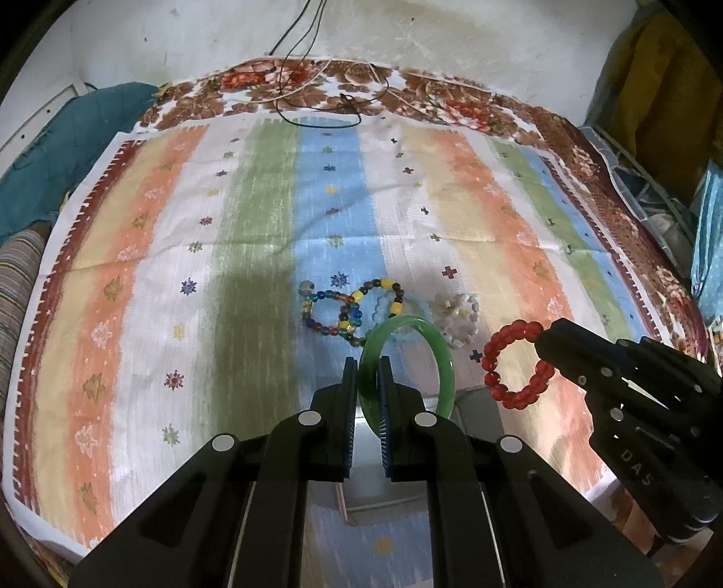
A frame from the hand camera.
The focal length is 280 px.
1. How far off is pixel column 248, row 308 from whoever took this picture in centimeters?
28.7cm
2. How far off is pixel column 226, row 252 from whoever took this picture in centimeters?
31.8cm
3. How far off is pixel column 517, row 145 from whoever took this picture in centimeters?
66.2cm
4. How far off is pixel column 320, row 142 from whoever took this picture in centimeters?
47.6cm
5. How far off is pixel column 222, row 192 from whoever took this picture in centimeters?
37.3cm
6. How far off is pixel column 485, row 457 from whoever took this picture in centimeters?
6.4cm
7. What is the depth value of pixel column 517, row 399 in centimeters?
15.4cm
